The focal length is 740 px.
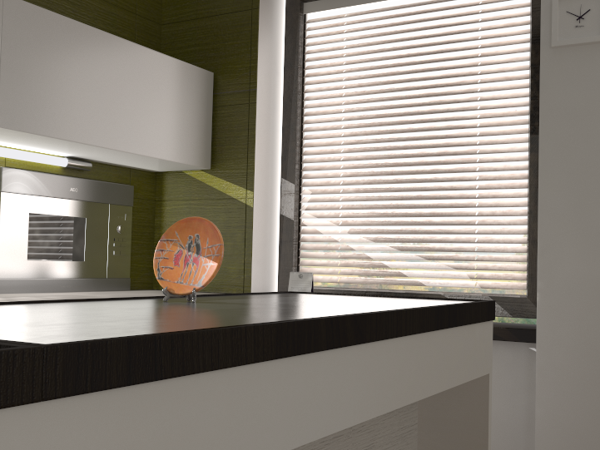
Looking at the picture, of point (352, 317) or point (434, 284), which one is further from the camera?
point (434, 284)

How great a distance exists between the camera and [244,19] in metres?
3.28

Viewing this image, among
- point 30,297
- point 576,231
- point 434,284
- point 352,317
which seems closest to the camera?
point 352,317

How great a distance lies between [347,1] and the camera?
3.21 metres

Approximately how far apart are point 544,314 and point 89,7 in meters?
2.21

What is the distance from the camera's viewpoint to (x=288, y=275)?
326 cm

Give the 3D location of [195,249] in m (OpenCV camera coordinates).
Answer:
(-0.23, 0.05, 1.68)

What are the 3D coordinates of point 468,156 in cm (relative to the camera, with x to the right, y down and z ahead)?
(300, -122, 1303)

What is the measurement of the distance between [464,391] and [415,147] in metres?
1.29

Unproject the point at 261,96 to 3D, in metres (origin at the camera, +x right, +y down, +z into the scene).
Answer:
(-0.17, -0.56, 3.25)

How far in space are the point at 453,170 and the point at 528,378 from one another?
2.87 feet

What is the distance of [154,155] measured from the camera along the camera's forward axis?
9.86 feet

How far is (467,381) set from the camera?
5.89 feet

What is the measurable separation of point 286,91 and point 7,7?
1247 millimetres

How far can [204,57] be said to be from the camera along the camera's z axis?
11.1ft

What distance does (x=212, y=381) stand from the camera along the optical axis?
959 mm

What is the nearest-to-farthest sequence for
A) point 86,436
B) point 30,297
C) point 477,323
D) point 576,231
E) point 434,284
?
point 86,436 < point 477,323 < point 576,231 < point 30,297 < point 434,284

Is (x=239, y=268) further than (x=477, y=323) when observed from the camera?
Yes

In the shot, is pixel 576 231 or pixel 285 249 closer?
pixel 576 231

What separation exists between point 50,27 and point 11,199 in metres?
0.66

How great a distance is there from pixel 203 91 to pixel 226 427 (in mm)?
2460

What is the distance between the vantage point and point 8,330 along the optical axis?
0.93 meters

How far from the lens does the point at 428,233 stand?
2.95m
